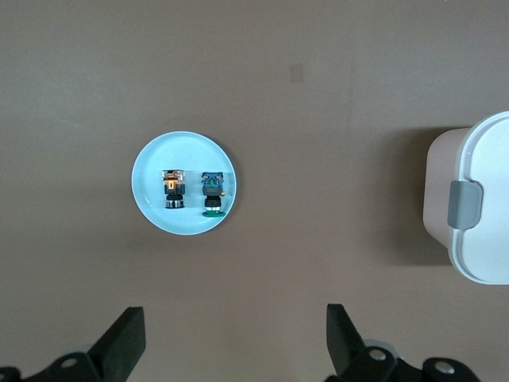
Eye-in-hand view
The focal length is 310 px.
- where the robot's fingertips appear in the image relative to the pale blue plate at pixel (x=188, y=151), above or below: below
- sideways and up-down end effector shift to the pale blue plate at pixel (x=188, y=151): left: 11 centimetres and up: 10 centimetres
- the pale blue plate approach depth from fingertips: 39 centimetres
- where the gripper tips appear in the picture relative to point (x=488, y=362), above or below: above
